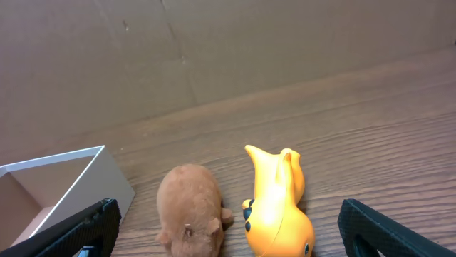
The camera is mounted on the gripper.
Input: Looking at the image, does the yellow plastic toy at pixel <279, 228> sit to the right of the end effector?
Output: yes
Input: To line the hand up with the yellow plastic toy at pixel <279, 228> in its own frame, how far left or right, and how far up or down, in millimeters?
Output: It's 48 mm right and 97 mm down in the gripper's frame.
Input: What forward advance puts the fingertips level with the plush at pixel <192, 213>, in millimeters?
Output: About 103 mm along the axis.
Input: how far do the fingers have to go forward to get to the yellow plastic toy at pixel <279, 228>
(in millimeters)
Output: 79 mm from the fingertips.
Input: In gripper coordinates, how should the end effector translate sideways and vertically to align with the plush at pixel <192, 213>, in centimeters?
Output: To center the plush at pixel <192, 213> on the tool axis, the gripper moves 3.4 cm left and 10.4 cm down.
